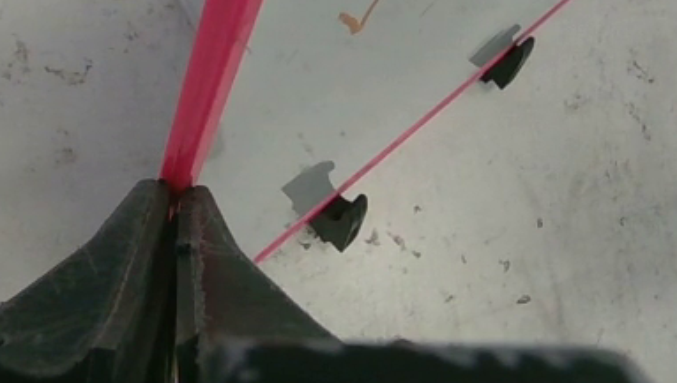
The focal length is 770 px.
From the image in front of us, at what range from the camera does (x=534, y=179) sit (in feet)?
1.524

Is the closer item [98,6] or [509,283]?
[98,6]

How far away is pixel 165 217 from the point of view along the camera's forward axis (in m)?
0.127

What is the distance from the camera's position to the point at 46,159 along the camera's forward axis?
285 millimetres

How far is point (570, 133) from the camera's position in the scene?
1.593ft

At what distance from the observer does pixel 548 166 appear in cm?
47.2

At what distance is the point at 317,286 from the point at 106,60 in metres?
0.144

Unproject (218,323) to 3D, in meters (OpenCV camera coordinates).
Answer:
(-0.013, 0.014, 0.082)

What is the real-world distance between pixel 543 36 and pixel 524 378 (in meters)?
0.465

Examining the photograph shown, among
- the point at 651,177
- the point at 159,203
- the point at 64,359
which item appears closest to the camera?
the point at 64,359

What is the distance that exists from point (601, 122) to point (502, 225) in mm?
112

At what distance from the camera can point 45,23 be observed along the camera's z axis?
284 millimetres

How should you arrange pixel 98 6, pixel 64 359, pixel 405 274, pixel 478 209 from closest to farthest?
pixel 64 359 → pixel 98 6 → pixel 405 274 → pixel 478 209

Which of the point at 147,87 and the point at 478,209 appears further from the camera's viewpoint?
the point at 478,209

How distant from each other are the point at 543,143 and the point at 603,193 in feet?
0.202

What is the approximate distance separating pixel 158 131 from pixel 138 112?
12 mm

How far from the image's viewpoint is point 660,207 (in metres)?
0.541

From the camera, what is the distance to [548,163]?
18.60 inches

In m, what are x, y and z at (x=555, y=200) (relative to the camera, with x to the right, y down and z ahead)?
(0.124, 0.004, 0.476)

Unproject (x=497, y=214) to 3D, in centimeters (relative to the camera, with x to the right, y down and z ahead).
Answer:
(8.5, 1.1, 44.4)

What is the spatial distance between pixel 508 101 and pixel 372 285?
14.1 centimetres

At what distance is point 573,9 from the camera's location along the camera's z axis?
494 mm

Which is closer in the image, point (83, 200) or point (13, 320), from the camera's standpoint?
point (13, 320)
